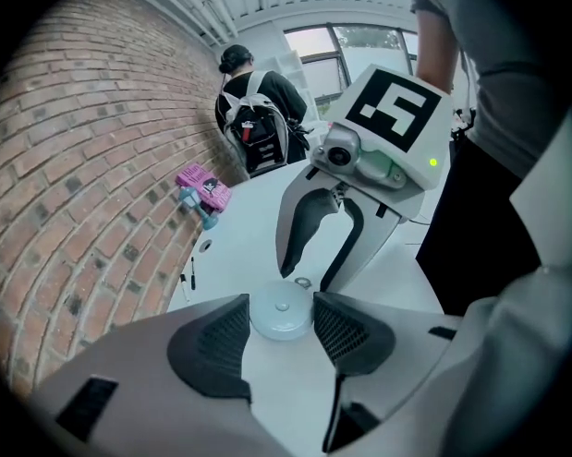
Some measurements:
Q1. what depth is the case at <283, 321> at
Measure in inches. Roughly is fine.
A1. 3 in

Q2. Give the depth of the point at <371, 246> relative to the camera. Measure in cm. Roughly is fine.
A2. 10 cm

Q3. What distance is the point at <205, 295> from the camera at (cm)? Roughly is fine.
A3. 29 cm

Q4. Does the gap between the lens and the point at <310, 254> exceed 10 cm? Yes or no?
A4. yes

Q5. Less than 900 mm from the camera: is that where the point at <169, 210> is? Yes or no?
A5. yes

